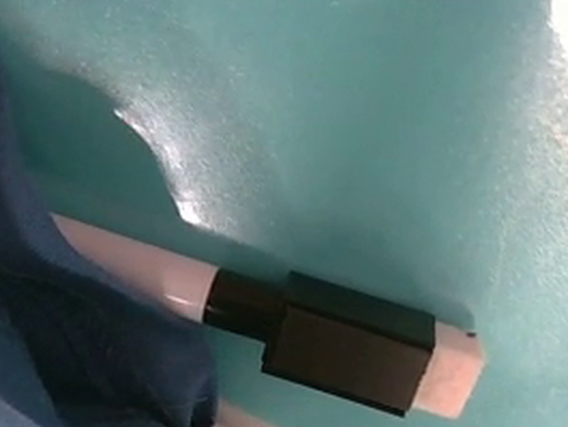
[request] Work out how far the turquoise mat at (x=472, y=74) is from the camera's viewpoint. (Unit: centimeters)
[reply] Roughly 11.8 cm.
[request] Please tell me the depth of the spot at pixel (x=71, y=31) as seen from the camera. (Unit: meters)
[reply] That's 0.123 m.
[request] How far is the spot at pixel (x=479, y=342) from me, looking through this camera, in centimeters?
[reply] Looks like 13.1 cm.
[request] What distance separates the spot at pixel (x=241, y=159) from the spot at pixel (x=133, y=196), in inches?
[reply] The distance is about 0.7 in.
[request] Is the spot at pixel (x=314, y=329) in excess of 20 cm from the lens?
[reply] nope
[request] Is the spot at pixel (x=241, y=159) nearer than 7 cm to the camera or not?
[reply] nope
